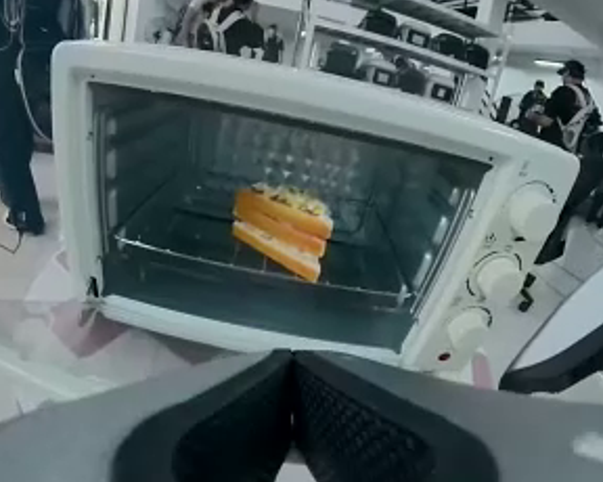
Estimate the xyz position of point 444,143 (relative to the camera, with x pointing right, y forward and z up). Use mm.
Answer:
(101, 204, 66)

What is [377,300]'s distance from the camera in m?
0.32

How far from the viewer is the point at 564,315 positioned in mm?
92

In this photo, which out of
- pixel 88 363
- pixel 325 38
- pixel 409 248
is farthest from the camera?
pixel 325 38

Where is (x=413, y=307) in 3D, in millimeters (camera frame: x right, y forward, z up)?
(112, 311, -67)

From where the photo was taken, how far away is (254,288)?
0.31 metres

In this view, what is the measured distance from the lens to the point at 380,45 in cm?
243.4

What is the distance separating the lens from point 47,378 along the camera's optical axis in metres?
0.23

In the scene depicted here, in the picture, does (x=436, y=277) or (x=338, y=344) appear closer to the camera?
(x=436, y=277)

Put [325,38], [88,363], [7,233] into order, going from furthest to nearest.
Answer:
[325,38] > [7,233] > [88,363]

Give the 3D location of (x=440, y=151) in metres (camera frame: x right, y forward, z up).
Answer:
(0.102, 0.215, 0.063)

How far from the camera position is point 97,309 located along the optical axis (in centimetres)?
28.1

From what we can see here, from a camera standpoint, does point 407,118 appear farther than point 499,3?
No

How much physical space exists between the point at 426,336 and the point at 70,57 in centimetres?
37.9

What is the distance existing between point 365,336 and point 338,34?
9.155 ft

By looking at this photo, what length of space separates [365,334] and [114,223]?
276 millimetres

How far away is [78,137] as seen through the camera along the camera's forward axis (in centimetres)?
20.0

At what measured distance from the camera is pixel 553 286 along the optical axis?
6.893 feet

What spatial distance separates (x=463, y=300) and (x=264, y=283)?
0.607ft

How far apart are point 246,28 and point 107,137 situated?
2558 millimetres

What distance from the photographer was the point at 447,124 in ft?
0.64

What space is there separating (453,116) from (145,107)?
0.28m

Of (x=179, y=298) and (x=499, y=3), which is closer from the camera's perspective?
(x=179, y=298)
